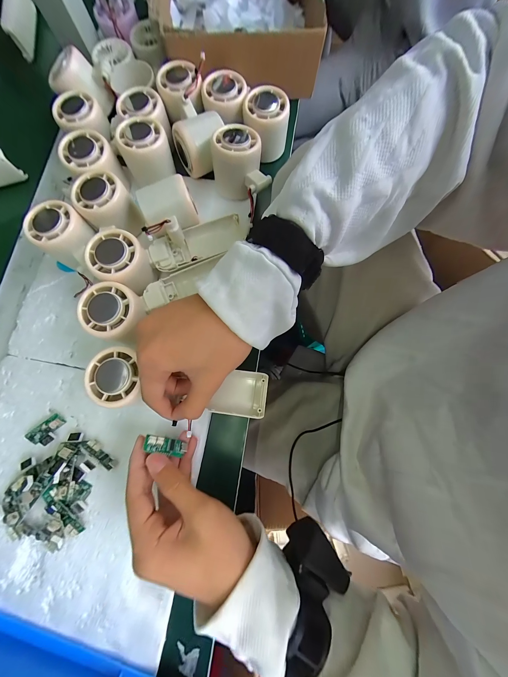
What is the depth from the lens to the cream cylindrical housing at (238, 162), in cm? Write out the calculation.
Edge pixels: (236, 124), (236, 200)
Actual size parallel to the image plane ≈ 9.1 cm
Size in the image = 200 - 124 = 76 px
Focal length ≈ 240 px
Depth = focal length × actual size / size in the image = 240 × 9.1 / 76 = 28.7 cm
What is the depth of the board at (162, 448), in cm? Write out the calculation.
Edge pixels: (143, 443), (187, 450)
Actual size parallel to the image plane ≈ 4.1 cm
Size in the image = √((187 - 143)² + (450 - 443)²) = 45 px
Depth = focal length × actual size / size in the image = 240 × 4.1 / 45 = 21.9 cm
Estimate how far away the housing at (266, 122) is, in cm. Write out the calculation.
Edge pixels: (265, 85), (265, 163)
Actual size parallel to the image plane ≈ 10.0 cm
Size in the image = 163 - 85 = 78 px
Depth = focal length × actual size / size in the image = 240 × 10.0 / 78 = 30.8 cm
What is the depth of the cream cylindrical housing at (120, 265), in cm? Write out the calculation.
Edge pixels: (84, 251), (156, 278)
Actual size parallel to the image plane ≈ 8.1 cm
Size in the image = √((156 - 84)² + (278 - 251)²) = 77 px
Depth = focal length × actual size / size in the image = 240 × 8.1 / 77 = 25.2 cm
